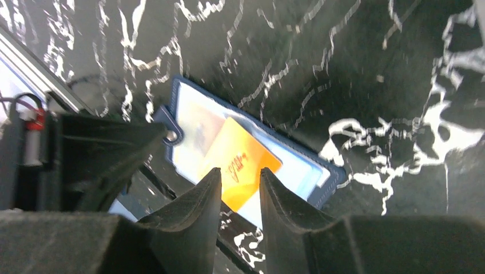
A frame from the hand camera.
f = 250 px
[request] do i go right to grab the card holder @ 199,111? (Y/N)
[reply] N
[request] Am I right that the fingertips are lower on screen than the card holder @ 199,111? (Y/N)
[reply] Y
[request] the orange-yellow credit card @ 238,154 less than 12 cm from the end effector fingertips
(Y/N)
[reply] Y
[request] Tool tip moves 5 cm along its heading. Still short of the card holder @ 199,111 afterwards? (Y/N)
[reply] Y
